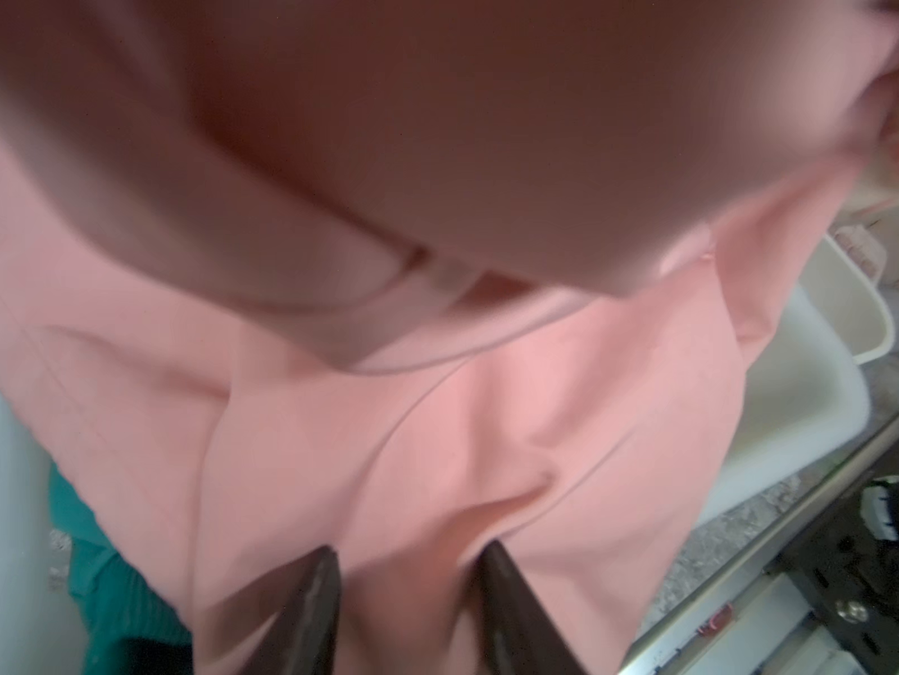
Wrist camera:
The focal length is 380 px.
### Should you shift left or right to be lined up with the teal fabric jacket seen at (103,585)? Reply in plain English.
To line up with the teal fabric jacket seen at (103,585), the gripper must shift left.

